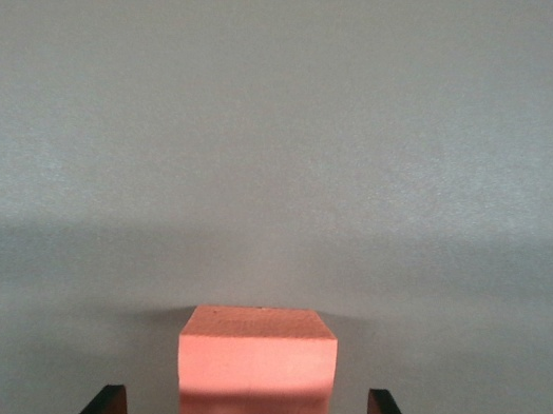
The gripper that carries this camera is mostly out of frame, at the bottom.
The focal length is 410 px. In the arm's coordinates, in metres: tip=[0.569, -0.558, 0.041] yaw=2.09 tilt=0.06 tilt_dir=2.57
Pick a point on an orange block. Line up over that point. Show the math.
Orange block: at (254, 400)
Going straight down, the gripper lands at: (247, 411)
Gap right in the image ≈ 0.002 m
Gap up in the image ≈ 0.010 m
Image right, in the arm's axes = (cos(yaw), sin(yaw)) = (cos(2.09), sin(2.09)) = (-0.496, 0.868)
Image up, in the arm's axes = (-sin(yaw), cos(yaw)) = (-0.868, -0.496)
Move = gap right × image right + gap up × image up = 0.002 × (-0.496, 0.868) + 0.010 × (-0.868, -0.496) = (-0.010, -0.003) m
Goal = tip + move = (0.569, -0.558) + (-0.010, -0.003) = (0.559, -0.561) m
Length of the move = √((-0.010)² + (-0.003)²) = 0.010 m
Lined up already (within 0.02 m)? 0.010 < 0.02, so yes
